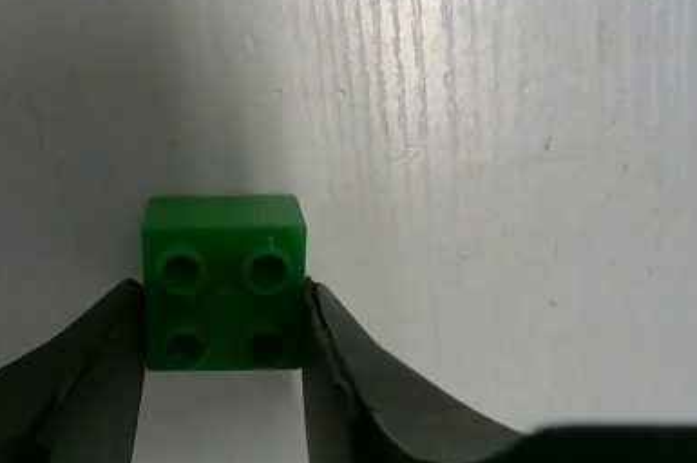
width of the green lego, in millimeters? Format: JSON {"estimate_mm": 31}
